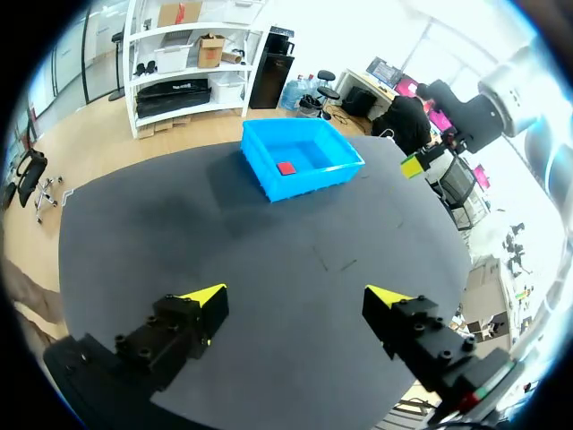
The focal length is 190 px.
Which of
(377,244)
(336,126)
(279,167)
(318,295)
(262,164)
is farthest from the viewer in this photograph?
(336,126)

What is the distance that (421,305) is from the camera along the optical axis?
6.7 cm

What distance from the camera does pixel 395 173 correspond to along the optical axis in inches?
22.54

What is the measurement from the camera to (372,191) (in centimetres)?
46.1

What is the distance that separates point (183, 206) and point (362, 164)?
0.363 m

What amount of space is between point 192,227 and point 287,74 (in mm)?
1997

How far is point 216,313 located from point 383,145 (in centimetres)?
78.7

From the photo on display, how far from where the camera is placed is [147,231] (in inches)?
9.10

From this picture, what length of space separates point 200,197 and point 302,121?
28.3 centimetres

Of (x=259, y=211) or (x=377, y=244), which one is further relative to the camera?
(x=377, y=244)

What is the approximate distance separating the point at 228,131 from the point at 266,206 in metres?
1.468

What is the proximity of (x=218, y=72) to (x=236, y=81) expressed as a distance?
25.7 cm

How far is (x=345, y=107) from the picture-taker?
8.030ft

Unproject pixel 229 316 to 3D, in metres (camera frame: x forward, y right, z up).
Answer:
(0.220, -0.088, -0.132)

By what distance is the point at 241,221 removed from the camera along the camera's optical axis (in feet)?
0.981

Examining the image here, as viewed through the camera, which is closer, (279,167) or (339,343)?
(339,343)

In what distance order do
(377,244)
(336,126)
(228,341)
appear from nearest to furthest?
(228,341) → (377,244) → (336,126)

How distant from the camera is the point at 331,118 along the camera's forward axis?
2.214 metres

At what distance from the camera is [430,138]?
140.3 cm

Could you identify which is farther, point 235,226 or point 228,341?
point 235,226

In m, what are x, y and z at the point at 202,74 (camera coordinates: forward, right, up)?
(1.271, -0.903, 1.413)

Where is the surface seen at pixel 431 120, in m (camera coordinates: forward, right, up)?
(1.835, 1.904, 1.374)

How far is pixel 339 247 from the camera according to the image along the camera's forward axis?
1.099ft
